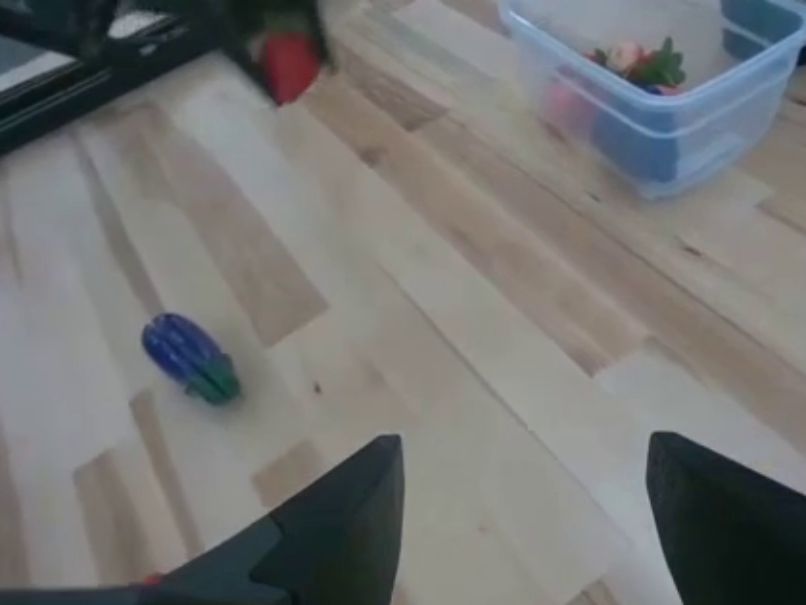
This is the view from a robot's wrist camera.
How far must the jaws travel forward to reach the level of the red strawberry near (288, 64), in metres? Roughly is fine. 0.27m
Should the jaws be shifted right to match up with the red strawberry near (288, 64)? no
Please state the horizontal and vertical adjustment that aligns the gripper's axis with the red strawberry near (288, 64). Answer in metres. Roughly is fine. 0.11m left and 0.08m up
